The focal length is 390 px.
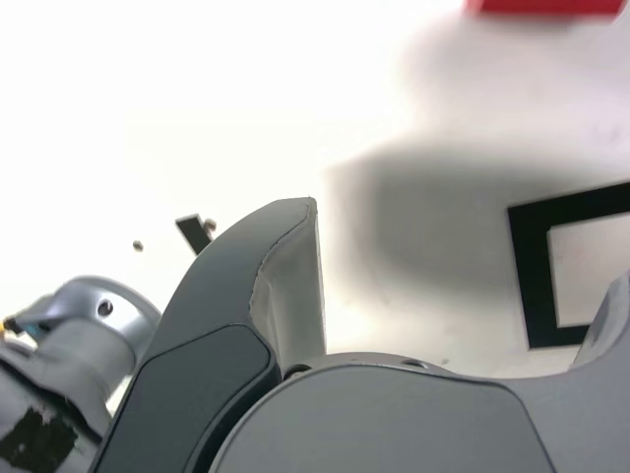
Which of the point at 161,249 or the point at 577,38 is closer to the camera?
the point at 577,38

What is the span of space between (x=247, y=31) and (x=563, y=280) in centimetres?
20.8

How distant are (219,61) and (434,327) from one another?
0.657ft

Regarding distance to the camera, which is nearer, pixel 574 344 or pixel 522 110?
pixel 522 110

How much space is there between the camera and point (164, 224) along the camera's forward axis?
0.252 metres

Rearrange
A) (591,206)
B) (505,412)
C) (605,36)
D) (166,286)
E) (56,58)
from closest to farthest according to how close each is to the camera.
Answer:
1. (505,412)
2. (605,36)
3. (591,206)
4. (56,58)
5. (166,286)

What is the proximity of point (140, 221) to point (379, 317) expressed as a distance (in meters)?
0.172

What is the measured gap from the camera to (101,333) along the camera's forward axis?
28.4 centimetres

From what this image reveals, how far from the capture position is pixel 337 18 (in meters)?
0.165

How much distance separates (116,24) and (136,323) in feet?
0.673

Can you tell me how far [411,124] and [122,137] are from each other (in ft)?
0.537

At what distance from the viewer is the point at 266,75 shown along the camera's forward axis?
186 mm

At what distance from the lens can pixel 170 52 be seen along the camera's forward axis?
19.0cm

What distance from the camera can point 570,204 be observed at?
0.186 m

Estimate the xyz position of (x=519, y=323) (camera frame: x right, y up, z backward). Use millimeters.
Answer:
(126, -52, -231)

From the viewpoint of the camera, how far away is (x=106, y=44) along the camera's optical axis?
19.5 centimetres

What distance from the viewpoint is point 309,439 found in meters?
0.053

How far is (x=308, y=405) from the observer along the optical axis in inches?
2.23

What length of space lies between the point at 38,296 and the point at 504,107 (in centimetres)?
37.6

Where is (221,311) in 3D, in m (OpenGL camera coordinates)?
(-0.018, -0.015, -0.077)

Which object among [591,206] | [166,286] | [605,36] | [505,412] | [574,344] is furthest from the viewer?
[166,286]

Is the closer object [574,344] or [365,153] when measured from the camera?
[365,153]

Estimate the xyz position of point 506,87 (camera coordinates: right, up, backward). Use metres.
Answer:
(0.084, 0.065, -0.165)
